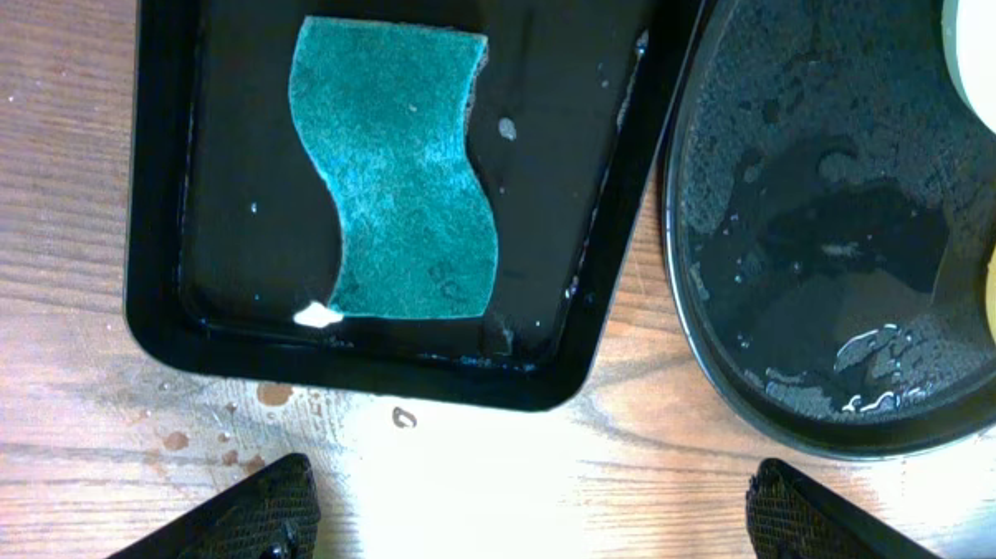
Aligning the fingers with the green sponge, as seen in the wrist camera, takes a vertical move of 2.2 in up.
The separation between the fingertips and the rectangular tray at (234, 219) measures 7.5 in.
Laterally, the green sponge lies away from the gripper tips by 2.4 in to the left.
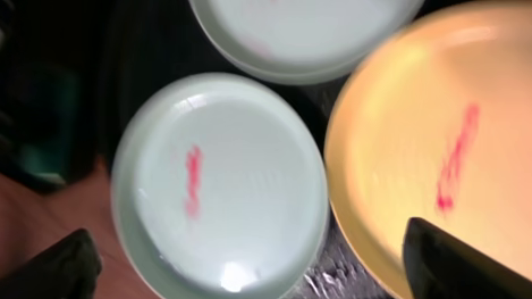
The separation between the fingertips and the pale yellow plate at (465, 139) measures 7.4 in.
